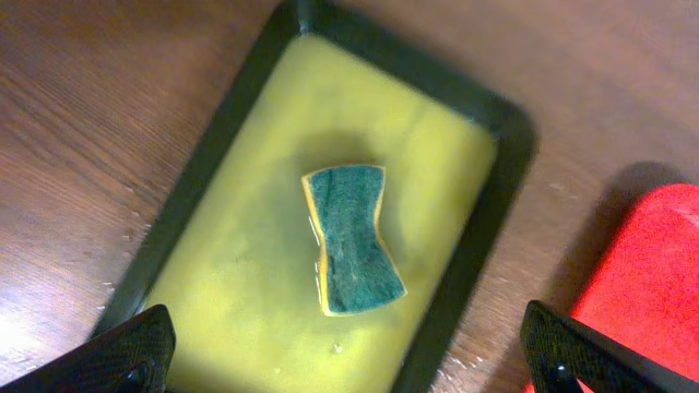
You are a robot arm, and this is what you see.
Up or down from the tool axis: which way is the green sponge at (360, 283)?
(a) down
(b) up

a

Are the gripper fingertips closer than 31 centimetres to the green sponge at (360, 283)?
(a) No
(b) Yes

b

